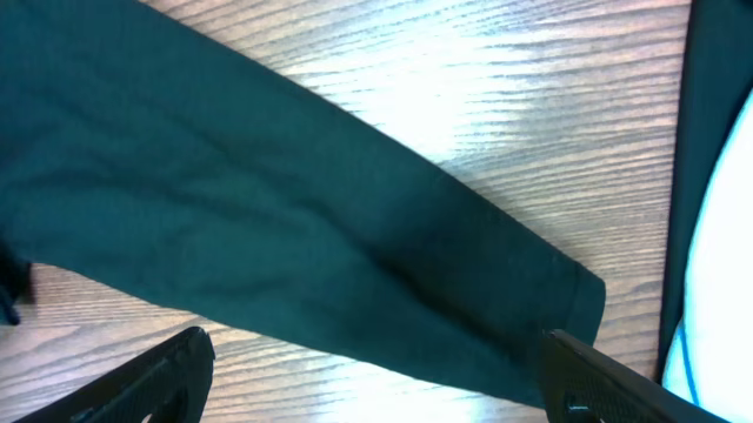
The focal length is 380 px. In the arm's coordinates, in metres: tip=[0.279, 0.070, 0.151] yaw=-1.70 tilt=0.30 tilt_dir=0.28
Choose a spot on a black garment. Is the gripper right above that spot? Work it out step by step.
Black garment: pixel (718, 74)
Going straight down, the gripper lands at: (404, 226)
Gap right in the picture ~ 0.171 m
Gap up in the picture ~ 0.091 m
Picture right, in the arm's axes = (cos(yaw), sin(yaw)) = (cos(-1.70), sin(-1.70)) = (-0.129, -0.992)
Picture up, in the arm's axes = (-sin(yaw), cos(yaw)) = (0.992, -0.129)
Move = gap right * picture right + gap up * picture up = 0.171 * (-0.129, -0.992) + 0.091 * (0.992, -0.129) = (0.068, -0.181) m
Goal = tip + move = (0.279, 0.070) + (0.068, -0.181) = (0.347, -0.111) m
Length of the move = sqrt(0.068**2 + (-0.181)**2) = 0.193 m
Lined up (within 0.02 m)? 0.193 >= 0.02, so no
